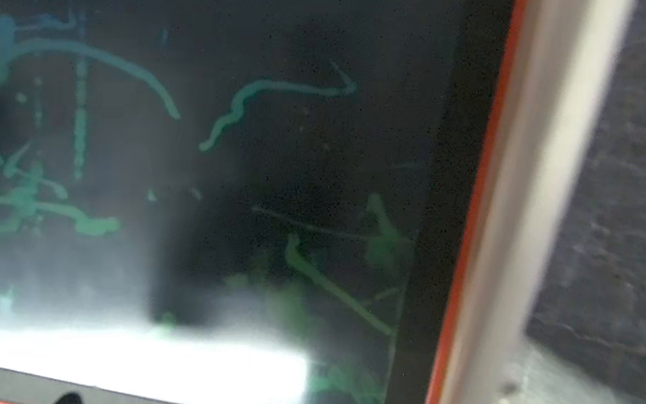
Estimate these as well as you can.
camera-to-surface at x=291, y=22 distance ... 81 mm
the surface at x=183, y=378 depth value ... 100 mm
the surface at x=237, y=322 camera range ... 97 mm
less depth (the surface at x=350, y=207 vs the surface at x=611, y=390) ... the surface at x=350, y=207
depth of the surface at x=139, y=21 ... 80 mm
